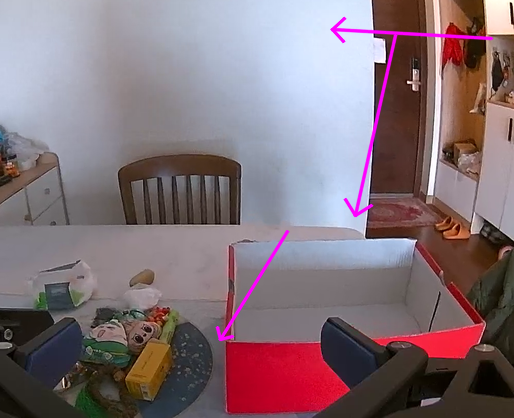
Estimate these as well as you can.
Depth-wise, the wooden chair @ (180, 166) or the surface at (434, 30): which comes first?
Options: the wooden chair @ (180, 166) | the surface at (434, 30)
the wooden chair @ (180, 166)
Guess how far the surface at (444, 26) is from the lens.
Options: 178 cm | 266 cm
266 cm
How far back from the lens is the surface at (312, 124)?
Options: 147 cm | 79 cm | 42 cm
147 cm
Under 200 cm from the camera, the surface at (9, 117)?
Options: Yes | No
Yes
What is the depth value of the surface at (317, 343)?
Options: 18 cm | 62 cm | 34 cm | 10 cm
34 cm
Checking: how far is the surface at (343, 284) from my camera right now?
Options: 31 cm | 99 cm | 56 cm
56 cm
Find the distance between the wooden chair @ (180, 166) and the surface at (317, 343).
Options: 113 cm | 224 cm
113 cm
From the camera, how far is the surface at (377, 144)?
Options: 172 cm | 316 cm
316 cm
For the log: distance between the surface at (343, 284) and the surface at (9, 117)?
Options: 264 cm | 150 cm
150 cm
